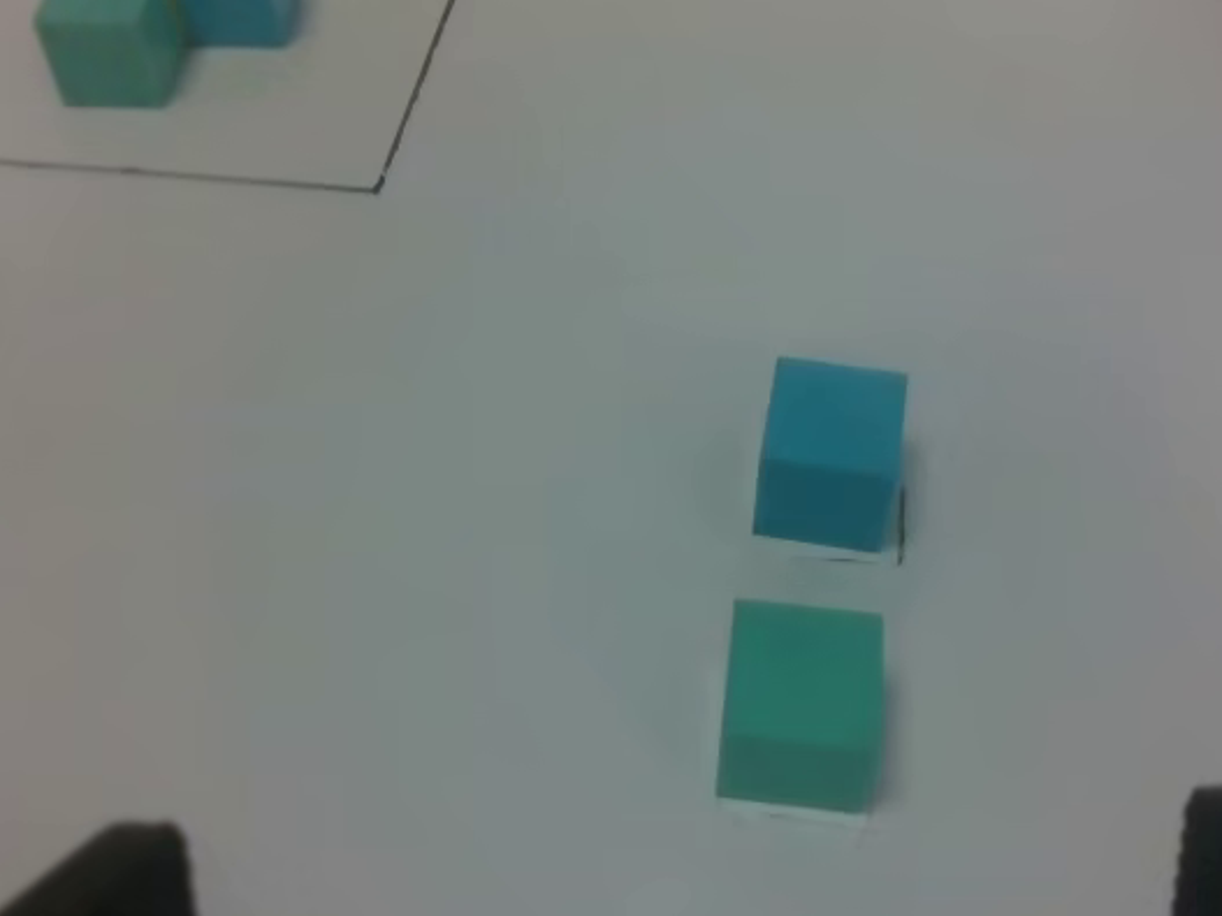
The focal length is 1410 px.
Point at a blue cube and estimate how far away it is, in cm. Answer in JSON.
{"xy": [831, 448], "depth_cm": 41.2}
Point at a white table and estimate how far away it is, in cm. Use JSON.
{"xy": [462, 541], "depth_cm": 43.9}
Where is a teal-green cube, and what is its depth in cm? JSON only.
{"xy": [805, 708], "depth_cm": 36.0}
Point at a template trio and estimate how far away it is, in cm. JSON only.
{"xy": [119, 40], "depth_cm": 54.7}
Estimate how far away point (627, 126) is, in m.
0.57
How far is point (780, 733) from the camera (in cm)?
35.7
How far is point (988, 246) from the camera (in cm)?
52.3
